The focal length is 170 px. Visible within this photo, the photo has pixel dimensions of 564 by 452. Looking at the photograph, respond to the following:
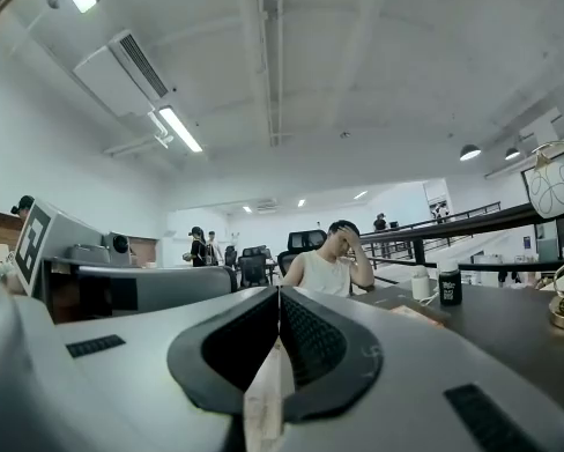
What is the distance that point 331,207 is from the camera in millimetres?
4647

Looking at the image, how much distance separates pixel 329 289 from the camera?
1.067 m

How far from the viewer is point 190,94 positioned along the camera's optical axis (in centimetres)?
205.6

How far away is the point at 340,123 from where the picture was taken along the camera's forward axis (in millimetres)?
3397

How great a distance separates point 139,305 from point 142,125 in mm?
3654

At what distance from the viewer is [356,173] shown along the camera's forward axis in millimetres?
3679

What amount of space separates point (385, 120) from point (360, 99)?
3.642 ft

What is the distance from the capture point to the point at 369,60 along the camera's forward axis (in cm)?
184.1

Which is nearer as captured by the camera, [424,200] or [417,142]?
[417,142]

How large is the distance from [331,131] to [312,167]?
1.021m

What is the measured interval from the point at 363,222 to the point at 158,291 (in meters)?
5.101

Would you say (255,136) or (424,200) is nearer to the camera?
(255,136)

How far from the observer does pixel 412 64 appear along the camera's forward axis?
1.772 m

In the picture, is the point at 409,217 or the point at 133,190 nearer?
the point at 133,190

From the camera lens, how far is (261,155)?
373.8cm

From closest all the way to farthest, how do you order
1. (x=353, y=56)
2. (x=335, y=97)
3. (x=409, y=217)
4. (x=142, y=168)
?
(x=353, y=56) < (x=335, y=97) < (x=142, y=168) < (x=409, y=217)

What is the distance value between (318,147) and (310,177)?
0.740m

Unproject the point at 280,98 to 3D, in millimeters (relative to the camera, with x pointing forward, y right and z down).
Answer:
(2456, -26, -2098)

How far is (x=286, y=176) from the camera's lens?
3.741 metres

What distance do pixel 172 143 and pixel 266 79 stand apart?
2.342 meters

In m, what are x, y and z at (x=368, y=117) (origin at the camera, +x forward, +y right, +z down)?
(3.228, 1.946, -2.378)

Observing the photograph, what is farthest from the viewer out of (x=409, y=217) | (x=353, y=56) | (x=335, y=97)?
(x=409, y=217)

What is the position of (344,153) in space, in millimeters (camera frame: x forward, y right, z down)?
(3658, 1453, -1642)
